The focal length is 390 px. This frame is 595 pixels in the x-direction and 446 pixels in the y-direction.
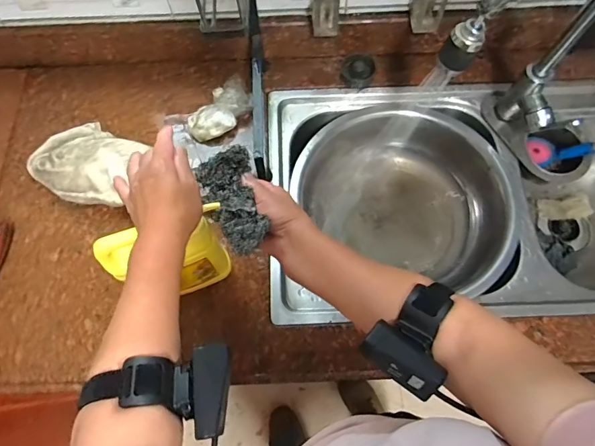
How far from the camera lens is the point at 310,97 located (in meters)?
0.738

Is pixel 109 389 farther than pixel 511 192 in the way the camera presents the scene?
No

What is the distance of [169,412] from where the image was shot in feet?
0.985

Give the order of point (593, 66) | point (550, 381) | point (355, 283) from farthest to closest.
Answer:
1. point (593, 66)
2. point (355, 283)
3. point (550, 381)

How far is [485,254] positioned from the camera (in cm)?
67.0

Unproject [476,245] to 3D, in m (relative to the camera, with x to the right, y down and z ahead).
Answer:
(0.315, 0.040, 0.691)

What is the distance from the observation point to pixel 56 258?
0.623 metres

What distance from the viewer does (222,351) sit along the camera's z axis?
1.087 feet

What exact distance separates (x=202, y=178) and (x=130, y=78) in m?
0.411

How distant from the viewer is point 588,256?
2.723ft

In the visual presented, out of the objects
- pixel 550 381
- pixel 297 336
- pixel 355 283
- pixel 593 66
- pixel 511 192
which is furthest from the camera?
pixel 593 66

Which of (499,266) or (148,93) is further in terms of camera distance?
(148,93)

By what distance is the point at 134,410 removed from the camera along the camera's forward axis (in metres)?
0.280

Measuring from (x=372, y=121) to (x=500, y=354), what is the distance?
1.754ft

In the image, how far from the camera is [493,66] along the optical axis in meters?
0.763

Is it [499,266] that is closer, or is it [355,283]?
[355,283]

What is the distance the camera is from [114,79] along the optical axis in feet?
2.461

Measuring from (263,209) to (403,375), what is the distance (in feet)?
0.736

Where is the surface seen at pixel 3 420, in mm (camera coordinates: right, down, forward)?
(-522, 349, 694)

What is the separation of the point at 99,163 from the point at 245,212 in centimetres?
31.6

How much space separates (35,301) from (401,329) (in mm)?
555

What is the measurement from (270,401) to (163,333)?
95.6 cm

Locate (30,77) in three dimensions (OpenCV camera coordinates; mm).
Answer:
(-505, -275, 741)
